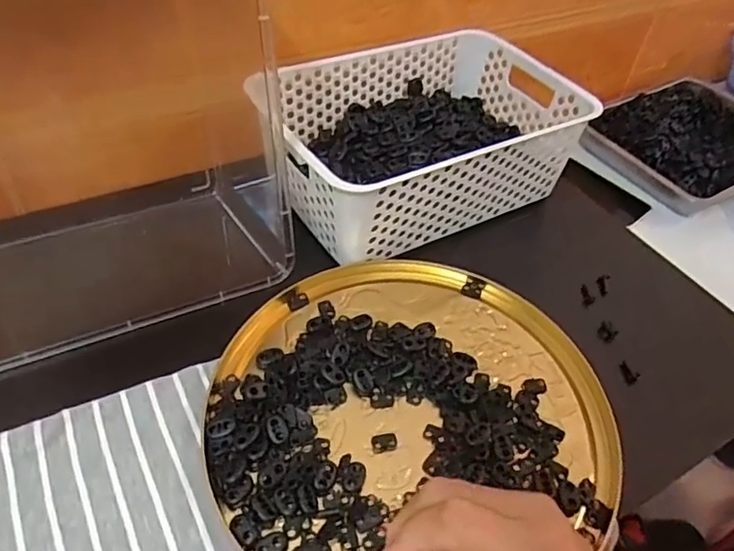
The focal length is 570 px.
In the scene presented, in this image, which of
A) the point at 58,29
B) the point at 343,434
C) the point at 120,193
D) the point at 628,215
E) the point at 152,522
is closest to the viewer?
the point at 152,522

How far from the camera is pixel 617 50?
0.951m

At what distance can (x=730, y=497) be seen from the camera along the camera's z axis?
1.140 meters

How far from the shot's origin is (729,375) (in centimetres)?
51.8

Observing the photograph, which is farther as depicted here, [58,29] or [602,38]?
[602,38]

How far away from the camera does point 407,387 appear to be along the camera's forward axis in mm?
446

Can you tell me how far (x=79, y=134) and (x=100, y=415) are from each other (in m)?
0.279

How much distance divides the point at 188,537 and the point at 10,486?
0.126 meters

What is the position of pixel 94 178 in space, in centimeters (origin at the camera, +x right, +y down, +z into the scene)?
(-27.3, -9.7, 57.0)

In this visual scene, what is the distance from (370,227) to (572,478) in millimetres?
249

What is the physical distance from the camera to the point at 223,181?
0.588m

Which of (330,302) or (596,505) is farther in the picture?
(330,302)

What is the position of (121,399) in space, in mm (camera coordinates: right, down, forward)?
(-183, 93, 426)

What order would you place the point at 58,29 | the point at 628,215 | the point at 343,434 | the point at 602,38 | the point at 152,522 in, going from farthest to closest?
the point at 602,38 > the point at 628,215 > the point at 58,29 > the point at 343,434 > the point at 152,522

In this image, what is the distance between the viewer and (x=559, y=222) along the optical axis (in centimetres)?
62.0

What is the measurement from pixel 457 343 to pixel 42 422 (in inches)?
12.54

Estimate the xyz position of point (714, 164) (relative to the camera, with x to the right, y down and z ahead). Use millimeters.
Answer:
(496, -158, 813)

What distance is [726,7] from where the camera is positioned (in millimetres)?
1156

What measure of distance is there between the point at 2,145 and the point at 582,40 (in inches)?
36.33

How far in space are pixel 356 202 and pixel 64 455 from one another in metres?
0.283

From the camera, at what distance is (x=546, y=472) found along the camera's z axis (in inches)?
15.88

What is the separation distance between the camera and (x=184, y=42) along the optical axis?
53.8cm

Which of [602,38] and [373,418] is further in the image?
[602,38]
